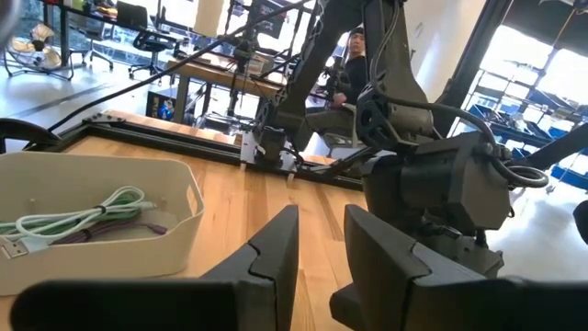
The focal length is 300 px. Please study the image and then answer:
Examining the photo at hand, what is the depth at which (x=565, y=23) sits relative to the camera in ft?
12.72

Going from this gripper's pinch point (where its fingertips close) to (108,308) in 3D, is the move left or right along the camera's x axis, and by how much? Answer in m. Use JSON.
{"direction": "left", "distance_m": 0.033}

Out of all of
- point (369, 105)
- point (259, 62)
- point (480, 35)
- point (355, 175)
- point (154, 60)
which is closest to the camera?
point (369, 105)

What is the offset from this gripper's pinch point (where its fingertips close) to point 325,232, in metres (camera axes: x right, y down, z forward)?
(0.040, 0.089, 0.394)

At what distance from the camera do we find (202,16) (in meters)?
1.84

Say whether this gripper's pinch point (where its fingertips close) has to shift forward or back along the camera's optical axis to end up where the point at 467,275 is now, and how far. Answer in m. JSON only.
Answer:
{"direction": "back", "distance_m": 0.050}

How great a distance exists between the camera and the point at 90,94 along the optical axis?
324.9cm

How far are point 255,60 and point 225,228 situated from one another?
148.1 cm

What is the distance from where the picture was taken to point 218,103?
3.03m

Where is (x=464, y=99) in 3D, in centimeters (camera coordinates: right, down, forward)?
(36.5, -14.8, 64.0)

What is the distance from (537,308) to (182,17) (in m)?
4.23

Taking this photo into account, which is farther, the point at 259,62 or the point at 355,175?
the point at 259,62

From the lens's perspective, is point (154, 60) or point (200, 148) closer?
point (200, 148)

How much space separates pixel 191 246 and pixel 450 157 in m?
0.28

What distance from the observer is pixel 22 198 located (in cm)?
32.9

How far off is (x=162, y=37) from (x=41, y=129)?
11.554ft

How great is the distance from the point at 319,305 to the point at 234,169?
352mm

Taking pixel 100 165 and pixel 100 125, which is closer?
pixel 100 165

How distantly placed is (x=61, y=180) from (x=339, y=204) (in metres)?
0.46

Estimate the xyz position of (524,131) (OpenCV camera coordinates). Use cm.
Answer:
(324.6, -52.9, 418.6)

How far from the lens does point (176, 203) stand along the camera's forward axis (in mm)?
408

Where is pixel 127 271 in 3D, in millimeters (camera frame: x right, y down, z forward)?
(-168, 103, 294)

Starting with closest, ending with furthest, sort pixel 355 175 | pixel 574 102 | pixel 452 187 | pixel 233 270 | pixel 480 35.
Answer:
1. pixel 233 270
2. pixel 452 187
3. pixel 480 35
4. pixel 355 175
5. pixel 574 102

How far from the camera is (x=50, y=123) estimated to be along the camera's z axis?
2.41m

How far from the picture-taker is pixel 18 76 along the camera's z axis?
10.285ft

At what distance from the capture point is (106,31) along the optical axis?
366.3cm

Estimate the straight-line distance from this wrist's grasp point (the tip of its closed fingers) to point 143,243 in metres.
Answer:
0.24
